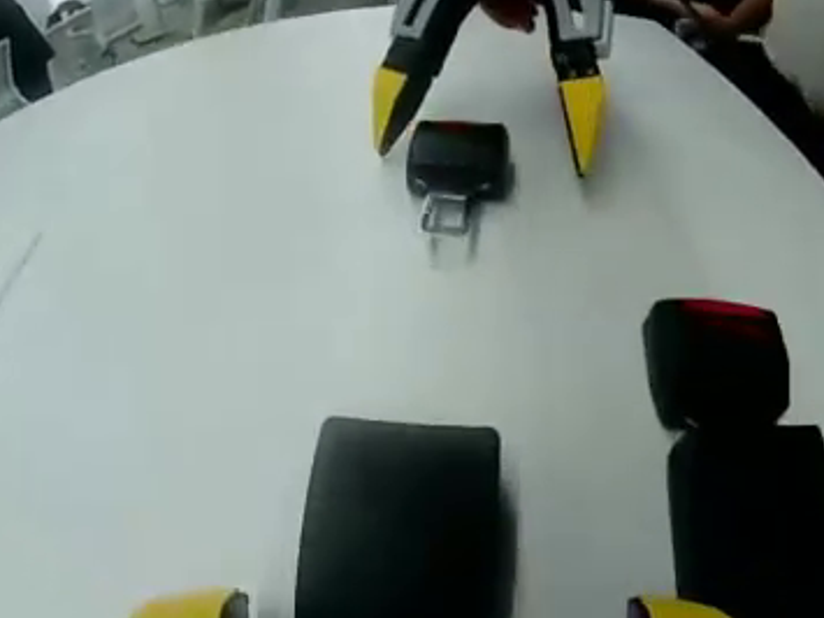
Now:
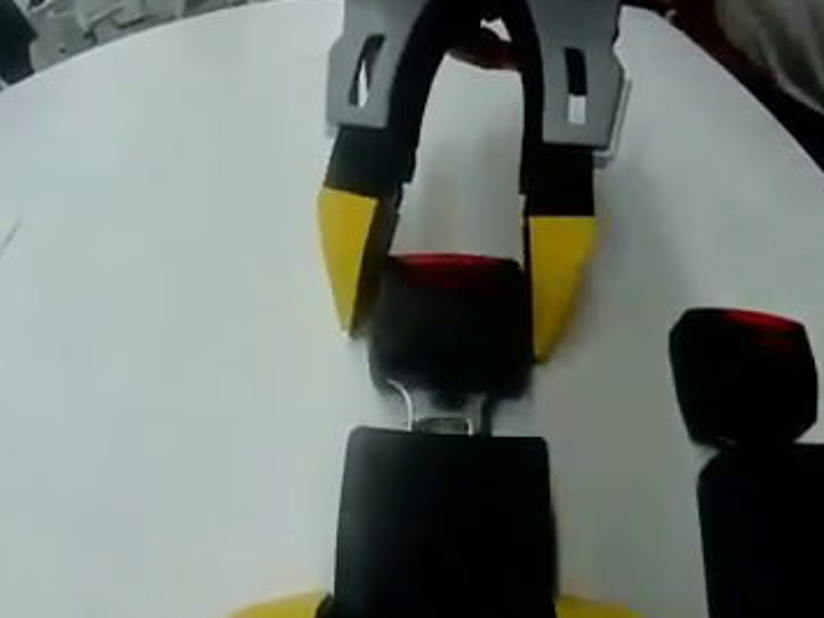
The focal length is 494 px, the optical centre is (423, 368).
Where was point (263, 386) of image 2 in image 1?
[263, 375]
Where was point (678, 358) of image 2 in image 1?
[650, 345]
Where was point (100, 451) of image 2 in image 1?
[115, 434]
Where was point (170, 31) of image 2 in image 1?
[189, 48]
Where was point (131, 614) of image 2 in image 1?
[134, 577]
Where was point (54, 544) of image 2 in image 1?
[69, 516]
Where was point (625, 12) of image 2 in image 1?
[624, 18]
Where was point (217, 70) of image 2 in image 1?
[230, 88]
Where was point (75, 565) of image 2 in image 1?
[86, 535]
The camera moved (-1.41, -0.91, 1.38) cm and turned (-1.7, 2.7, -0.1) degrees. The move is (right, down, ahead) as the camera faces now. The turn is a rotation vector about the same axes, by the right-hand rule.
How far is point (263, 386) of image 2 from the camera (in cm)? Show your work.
Match in image 1: (263, 375)
Lens distortion: small
Corrected for the turn = (263, 375) rotated by (1.7, -2.7, 0.1) degrees = (237, 360)
Shift in x = 237 - 263 = -26 px
Pixels from centre = 237 - 423 = -186 px
Depth = (focal length × move right - pixels from centre × move ahead) / shift = (494 × (-1.41) - (-186) × 1.38) / (-26) = (-696.54 - (-256.68)) / (-26) = -439.86 / (-26) = 16.9 cm
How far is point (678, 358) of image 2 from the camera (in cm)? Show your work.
Match in image 1: (650, 345)
Lens distortion: too large to triangulate
Depth ≈ 15.7 cm
